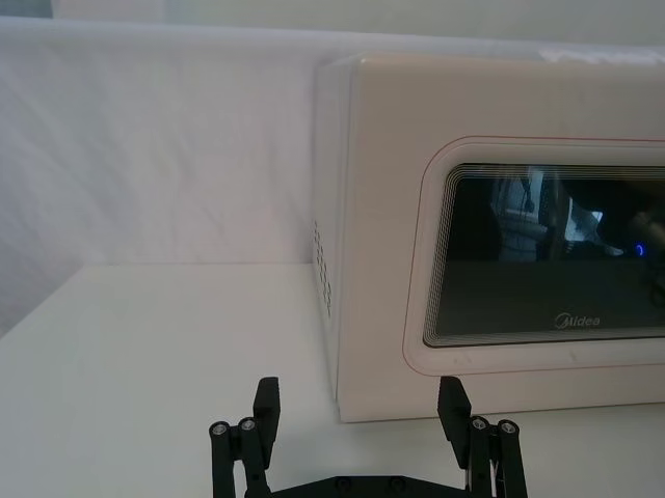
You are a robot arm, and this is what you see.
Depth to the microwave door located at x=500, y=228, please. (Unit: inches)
Roughly 9.8in.

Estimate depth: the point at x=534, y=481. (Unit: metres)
Approximately 0.266m.

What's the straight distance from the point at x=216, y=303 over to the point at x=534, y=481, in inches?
approx 13.6in

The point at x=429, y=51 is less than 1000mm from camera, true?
Yes

